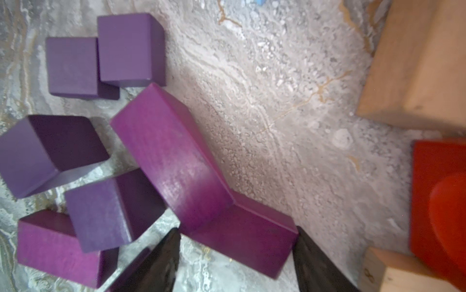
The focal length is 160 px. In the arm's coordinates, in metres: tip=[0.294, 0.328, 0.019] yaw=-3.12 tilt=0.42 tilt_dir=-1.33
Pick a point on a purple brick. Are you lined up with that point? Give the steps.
Purple brick: at (246, 240)
Going straight down, the gripper lands at: (234, 236)
Error right in the picture ≈ 0.007 m
Error up in the picture ≈ 0.004 m
Picture right, in the arm's axes = (cos(yaw), sin(yaw)) = (cos(-3.12), sin(-3.12)) = (-1.000, -0.022)
Picture up, in the arm's axes = (-sin(yaw), cos(yaw)) = (0.022, -1.000)
Move = error right × picture right + error up × picture up = 0.007 × (-1.000, -0.022) + 0.004 × (0.022, -1.000) = (-0.007, -0.004) m
New position = tip + move = (0.294, 0.328) + (-0.007, -0.004) = (0.287, 0.324) m
Length of the move = √((-0.007)² + (-0.004)²) = 0.008 m
Lined up (within 0.02 m)? 0.008 < 0.02, so yes
